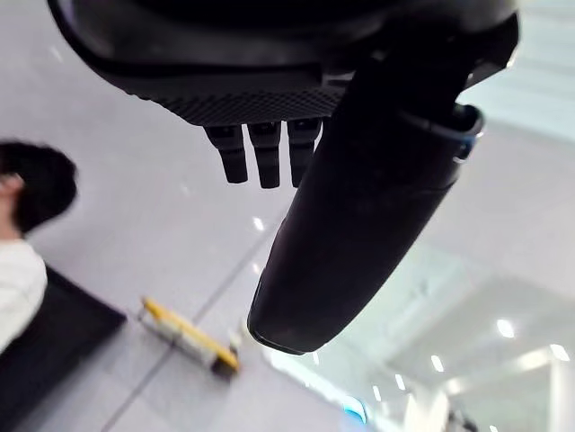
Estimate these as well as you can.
point <22, 187> camera distance: 696 millimeters.
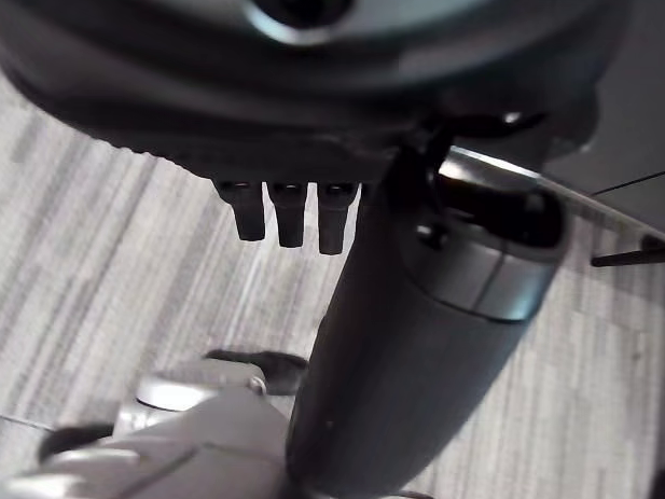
point <291, 274> camera distance: 640 millimeters.
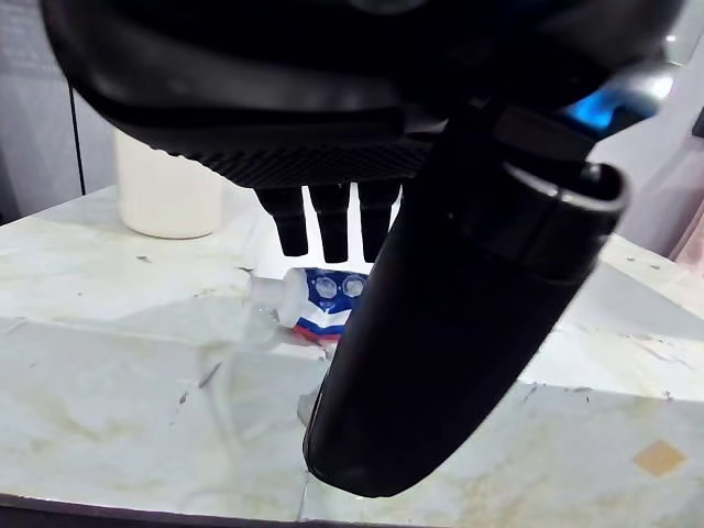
point <301, 165> camera distance: 71 millimeters.
